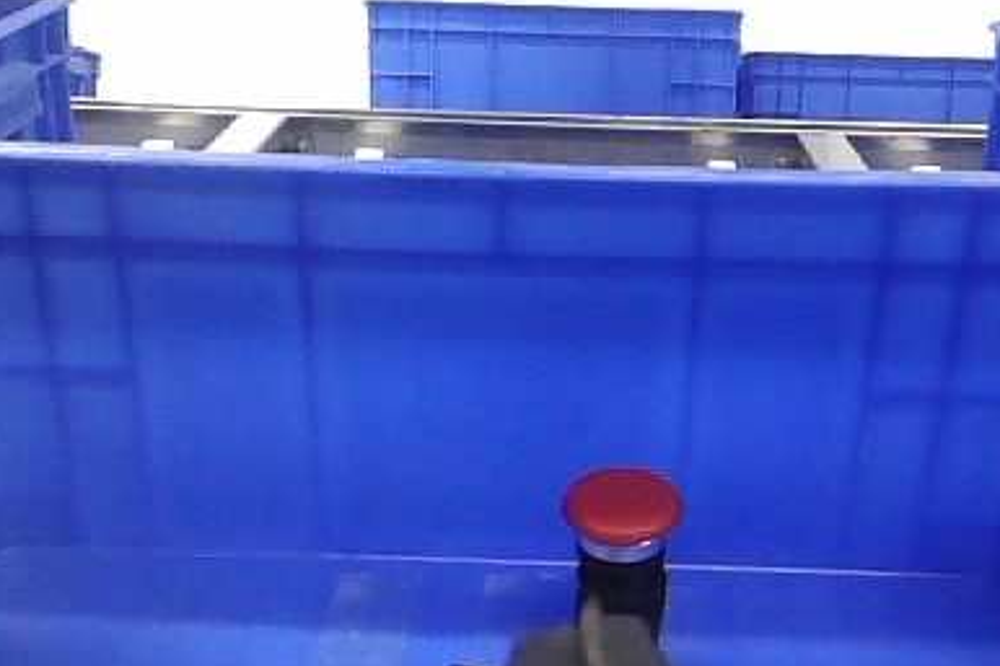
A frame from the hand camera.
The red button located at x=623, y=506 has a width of 4 centimetres.
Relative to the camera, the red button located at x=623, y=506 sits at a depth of 40 centimetres.
